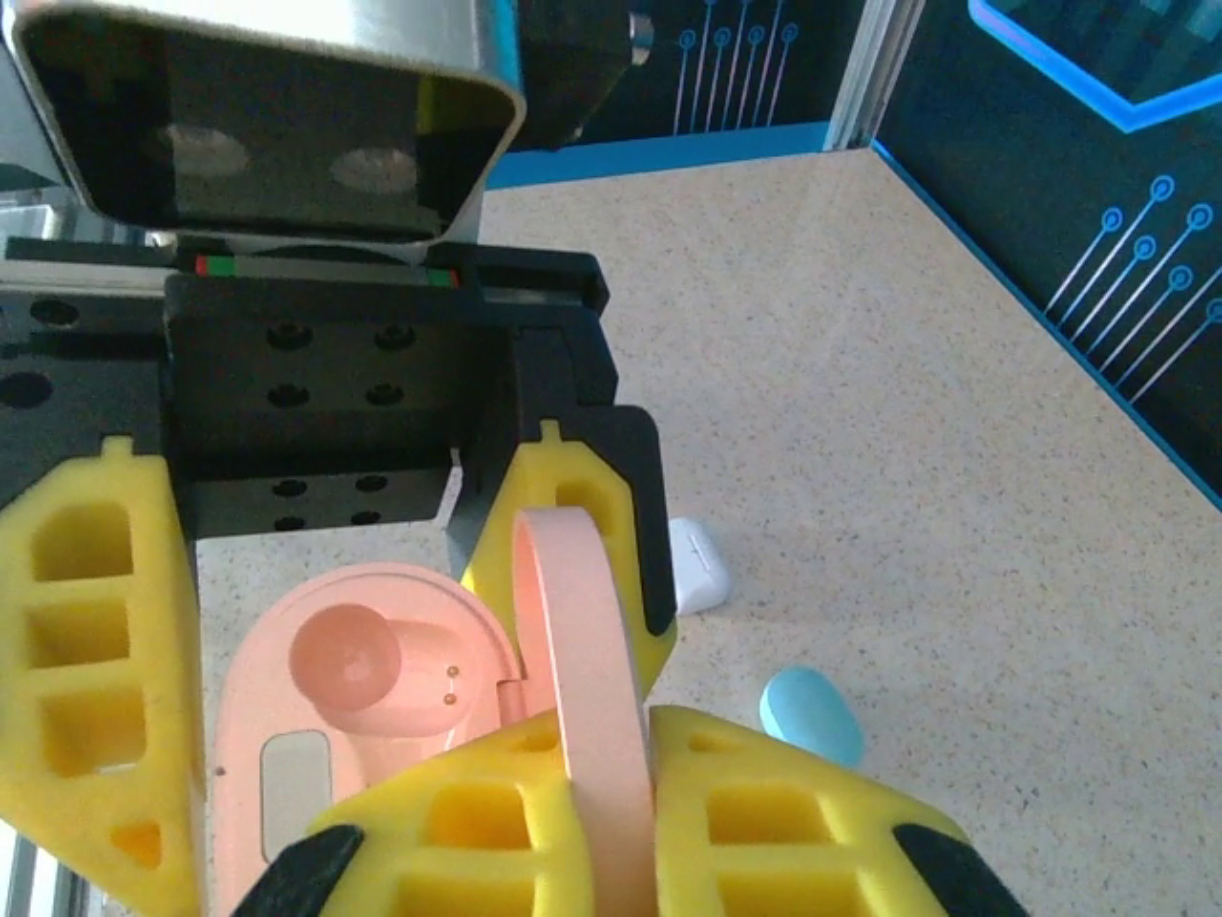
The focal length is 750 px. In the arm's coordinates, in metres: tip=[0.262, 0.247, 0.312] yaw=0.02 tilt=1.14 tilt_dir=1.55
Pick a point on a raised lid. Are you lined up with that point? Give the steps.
Raised lid: pixel (583, 669)
Where the gripper would land if lowered straight down: (624, 743)
Offset right in the image ≈ -0.006 m
Offset up in the image ≈ -0.001 m
Image right, in the arm's axes = (cos(yaw), sin(yaw)) = (cos(0.02), sin(0.02)) = (1.000, 0.020)
Image up, in the arm's axes = (-sin(yaw), cos(yaw)) = (-0.020, 1.000)
Move = offset right * image right + offset up * image up = -0.006 * (1.000, 0.020) + (-0.001) * (-0.020, 1.000) = (-0.006, -0.001) m
Goal = tip + move = (0.262, 0.247) + (-0.006, -0.001) = (0.256, 0.246) m
Length of the move = sqrt((-0.006)^2 + (-0.001)^2) = 0.006 m
Lined up (within 0.02 m)? 0.006 < 0.02, so yes
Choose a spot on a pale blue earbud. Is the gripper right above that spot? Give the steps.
Pale blue earbud: pixel (812, 713)
Where the gripper would land if lowered straight down: (624, 743)
Offset right in the image ≈ 0.126 m
Offset up in the image ≈ 0.110 m
Image right, in the arm's axes = (cos(yaw), sin(yaw)) = (cos(0.02), sin(0.02)) = (1.000, 0.020)
Image up, in the arm's axes = (-sin(yaw), cos(yaw)) = (-0.020, 1.000)
Move = offset right * image right + offset up * image up = 0.126 * (1.000, 0.020) + 0.110 * (-0.020, 1.000) = (0.124, 0.113) m
Goal = tip + move = (0.262, 0.247) + (0.124, 0.113) = (0.386, 0.360) m
Length of the move = sqrt(0.124^2 + 0.113^2) = 0.168 m
Lined up (within 0.02 m)? 0.168 >= 0.02, so no
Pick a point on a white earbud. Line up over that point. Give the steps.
White earbud: pixel (697, 562)
Where the gripper would land if lowered straight down: (624, 743)
Offset right in the image ≈ 0.073 m
Offset up in the image ≈ 0.201 m
Image right, in the arm's axes = (cos(yaw), sin(yaw)) = (cos(0.02), sin(0.02)) = (1.000, 0.020)
Image up, in the arm's axes = (-sin(yaw), cos(yaw)) = (-0.020, 1.000)
Move = offset right * image right + offset up * image up = 0.073 * (1.000, 0.020) + 0.201 * (-0.020, 1.000) = (0.069, 0.202) m
Goal = tip + move = (0.262, 0.247) + (0.069, 0.202) = (0.331, 0.449) m
Length of the move = sqrt(0.069^2 + 0.202^2) = 0.213 m
Lined up before the move (within 0.02 m)? 0.213 >= 0.02, so no
